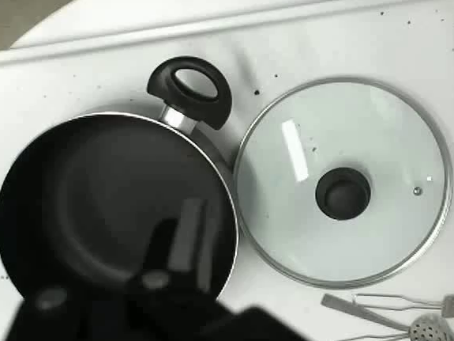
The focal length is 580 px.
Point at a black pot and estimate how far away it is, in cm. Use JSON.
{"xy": [98, 187], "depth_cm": 68.3}
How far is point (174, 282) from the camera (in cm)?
11.5
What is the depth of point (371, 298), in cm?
69.5
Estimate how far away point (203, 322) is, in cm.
10.2
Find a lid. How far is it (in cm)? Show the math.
Position in the image: (343, 192)
Endpoints: (335, 81), (349, 285)
Apparent span = sqrt((349 - 335)**2 + (285 - 81)**2) = 204 px
Actual span ~ 24.3 cm
Depth = focal length * actual span / apparent span = 580 * 24.3 / 204 = 69.1 cm
